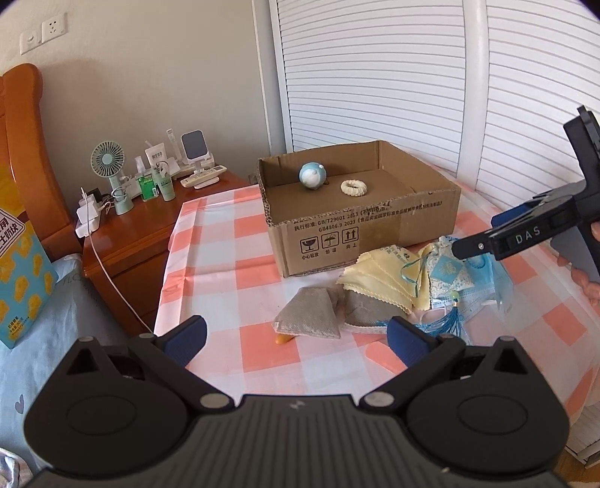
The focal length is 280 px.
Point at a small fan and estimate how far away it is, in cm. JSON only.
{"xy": [109, 169], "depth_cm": 60.6}
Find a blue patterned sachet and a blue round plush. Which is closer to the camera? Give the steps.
Blue patterned sachet: pixel (448, 272), depth ≈ 25.8 cm
Blue round plush: pixel (312, 175), depth ≈ 45.4 cm
Compare the depths: 25.8 < 45.4
Closer: blue patterned sachet
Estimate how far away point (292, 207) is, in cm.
44.1
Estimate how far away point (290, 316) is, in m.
0.250
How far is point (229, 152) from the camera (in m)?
1.002
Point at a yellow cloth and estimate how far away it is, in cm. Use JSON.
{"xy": [383, 278], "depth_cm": 28.6}
